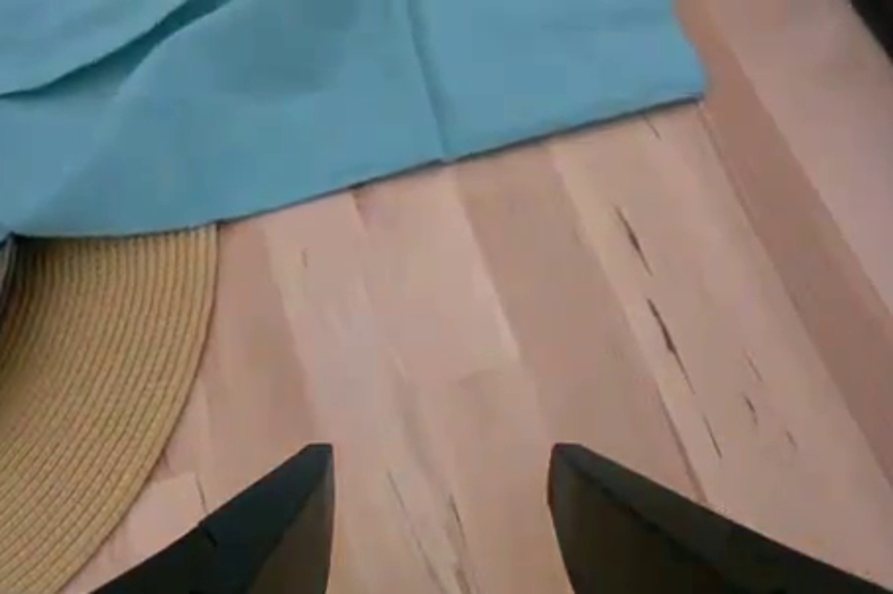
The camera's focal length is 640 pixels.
If arms enter from the left and right edges of the photo and the nearer arm always does the grasp, should the right arm take the fabric seen at (65, 117)? Answer in JSON.
=> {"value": "no"}
Does the fabric seen at (65, 117) appear somewhere other than right of the photo's centre? Answer in JSON.
=> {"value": "yes"}
